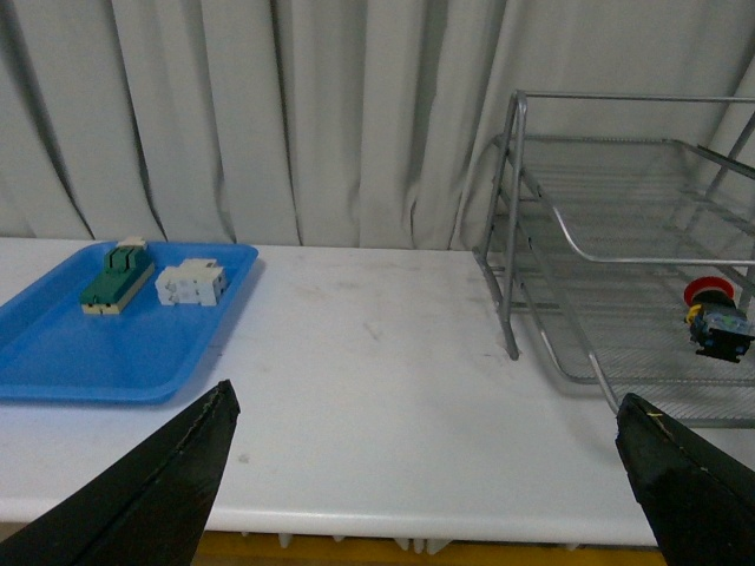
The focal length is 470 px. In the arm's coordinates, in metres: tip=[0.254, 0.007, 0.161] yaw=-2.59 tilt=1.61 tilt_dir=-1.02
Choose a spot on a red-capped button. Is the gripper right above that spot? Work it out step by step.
Red-capped button: at (714, 322)
Going straight down, the gripper lands: below the image
Gap right in the image ≈ 0.272 m
Gap up in the image ≈ 0.247 m
Image right, in the arm's axes = (cos(yaw), sin(yaw)) = (cos(-2.59), sin(-2.59)) = (-0.852, -0.524)
Image up, in the arm's axes = (-sin(yaw), cos(yaw)) = (0.524, -0.852)
Move = gap right × image right + gap up × image up = 0.272 × (-0.852, -0.524) + 0.247 × (0.524, -0.852) = (-0.102, -0.353) m
Goal = tip + move = (0.254, 0.007) + (-0.102, -0.353) = (0.152, -0.346) m
Length of the move = √((-0.102)² + (-0.353)²) = 0.367 m
Lined up (within 0.02 m)? 0.367 ≥ 0.02, so no
